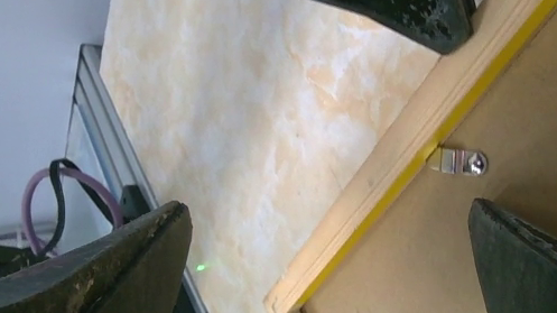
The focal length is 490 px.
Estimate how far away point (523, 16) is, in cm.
12.8
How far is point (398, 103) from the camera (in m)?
0.19
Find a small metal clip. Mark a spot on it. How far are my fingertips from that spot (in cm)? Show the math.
Where the fingertips would meet: pixel (330, 210), depth ≈ 14.9 cm
Small metal clip: pixel (453, 162), depth ≈ 15.7 cm
Ahead = object depth - fingertip depth = 15.7 - 14.9 = 0.8 cm
Right of the fingertips ≈ 4.0 cm
Down from the fingertips ≈ -1.4 cm
Total distance = √(ahead² + right² + down²) = √(0.8² + 4.0² + (-1.4)²) = 4.3 cm
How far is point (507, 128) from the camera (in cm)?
14.4
